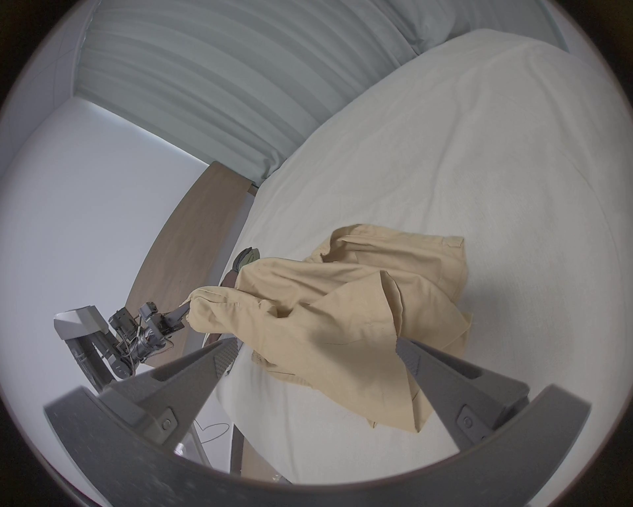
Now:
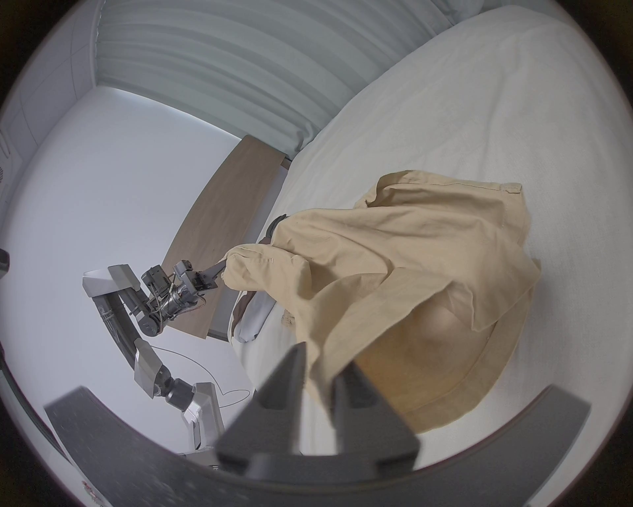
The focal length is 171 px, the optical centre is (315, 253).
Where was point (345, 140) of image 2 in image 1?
[308, 175]
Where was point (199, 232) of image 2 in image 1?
[165, 262]
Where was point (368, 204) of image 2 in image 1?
[323, 257]
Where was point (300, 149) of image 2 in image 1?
[267, 177]
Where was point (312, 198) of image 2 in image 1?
[276, 233]
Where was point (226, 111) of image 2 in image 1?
[195, 137]
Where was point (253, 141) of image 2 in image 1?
[220, 167]
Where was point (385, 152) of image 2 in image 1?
[342, 194]
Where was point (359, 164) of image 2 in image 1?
[319, 203]
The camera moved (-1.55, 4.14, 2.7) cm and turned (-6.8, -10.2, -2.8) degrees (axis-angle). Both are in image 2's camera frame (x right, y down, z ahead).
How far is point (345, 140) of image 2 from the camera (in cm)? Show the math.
Match in image 1: (308, 175)
Lens distortion: too large to triangulate
Depth by eye ≈ 55.7 cm
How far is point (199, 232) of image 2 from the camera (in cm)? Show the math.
Match in image 1: (165, 262)
Lens distortion: too large to triangulate
Depth by eye ≈ 92.5 cm
